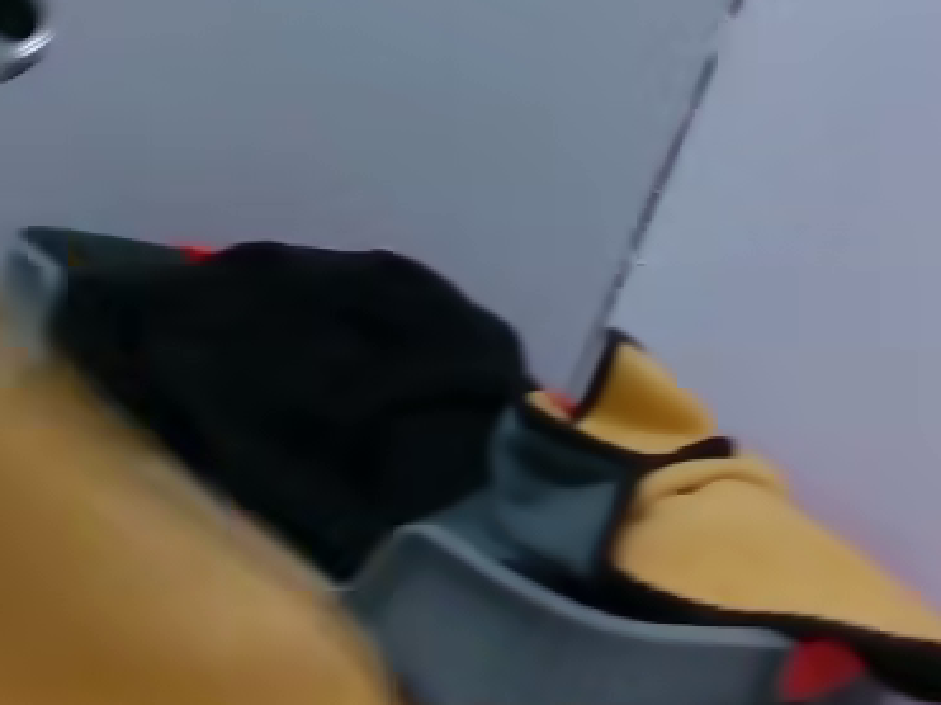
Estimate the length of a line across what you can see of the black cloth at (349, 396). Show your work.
True span: about 17.2 cm
Edges: (174, 262), (472, 491)
Span in the image = sqrt((472 - 174)^2 + (491 - 262)^2) = 376 px
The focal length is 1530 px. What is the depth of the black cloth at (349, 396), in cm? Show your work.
Distance = focal length * true span / span in the image = 1530 * 17.2 / 376 = 70.0 cm
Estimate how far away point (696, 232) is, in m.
0.90
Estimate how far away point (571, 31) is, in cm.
91.0
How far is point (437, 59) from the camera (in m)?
0.89
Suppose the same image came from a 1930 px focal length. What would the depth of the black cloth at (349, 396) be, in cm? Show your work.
Distance = focal length * true span / span in the image = 1930 * 17.2 / 376 = 88.3 cm
